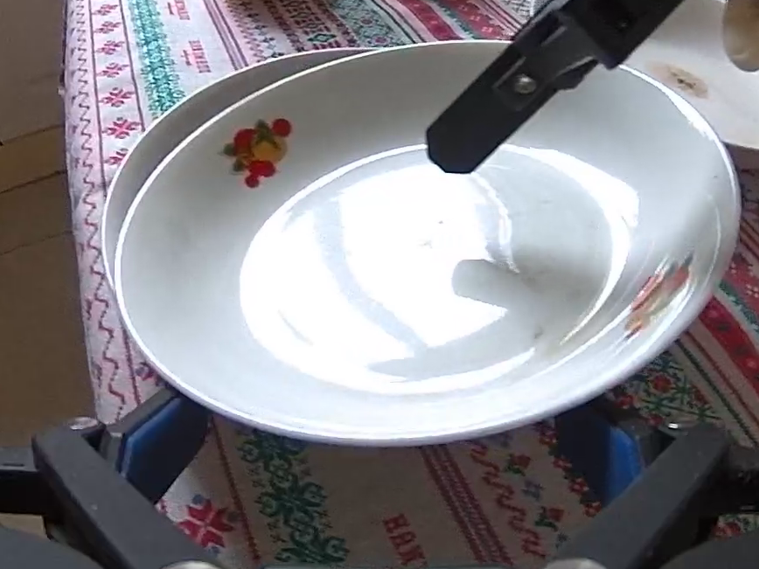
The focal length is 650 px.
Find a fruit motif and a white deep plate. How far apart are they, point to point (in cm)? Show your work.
Fruit motif: pixel (256, 149), depth ≈ 21.0 cm
White deep plate: pixel (363, 294), depth ≈ 18.0 cm
Offset in the image plane ≈ 5.7 cm
Depth offset = 21.0 - 18.0 = 3.0 cm
Straight-line distance = √(offset in the image plane² + depth offset²) = √(5.7² + 3.0²) = 6.4 cm
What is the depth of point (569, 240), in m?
0.180
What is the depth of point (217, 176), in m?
0.201
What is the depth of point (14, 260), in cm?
96.8
